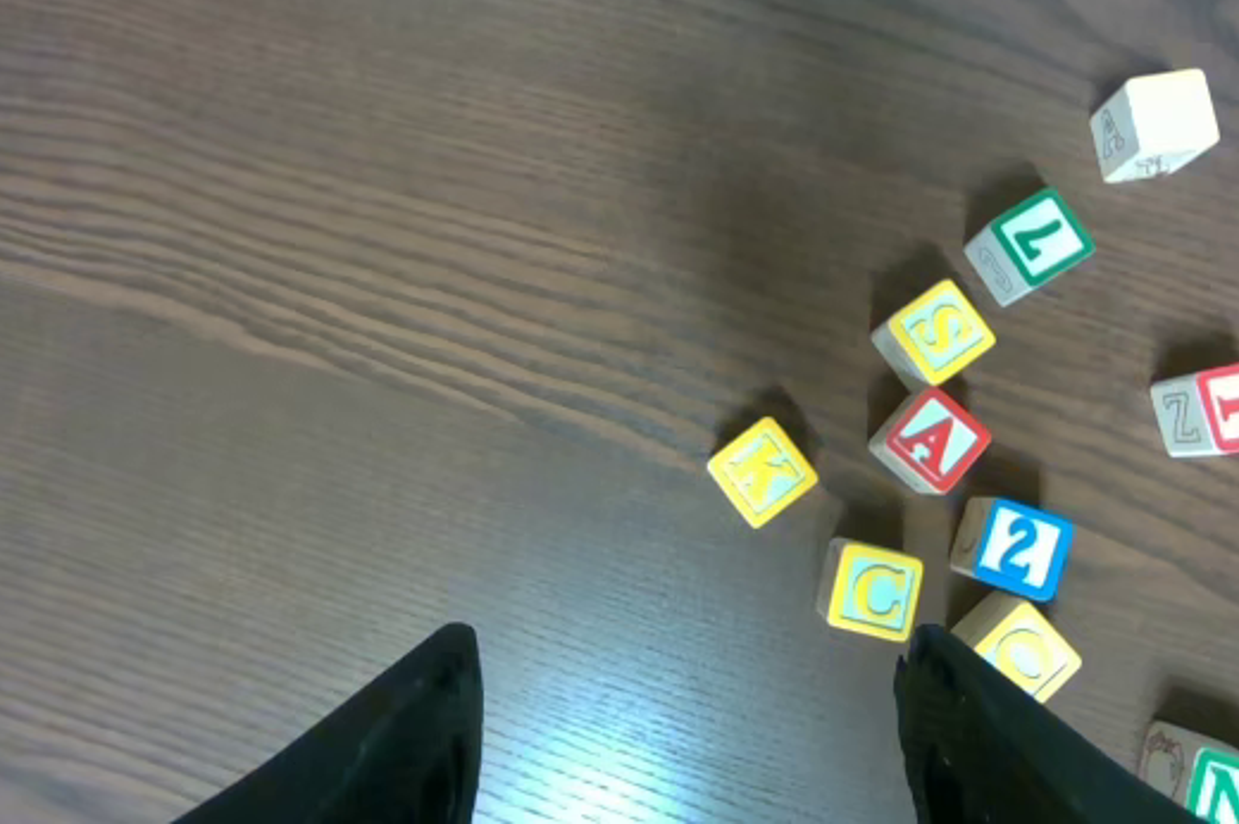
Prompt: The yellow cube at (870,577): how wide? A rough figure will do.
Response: ~3 centimeters

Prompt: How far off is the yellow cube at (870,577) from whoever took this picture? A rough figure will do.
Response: ~28 centimeters

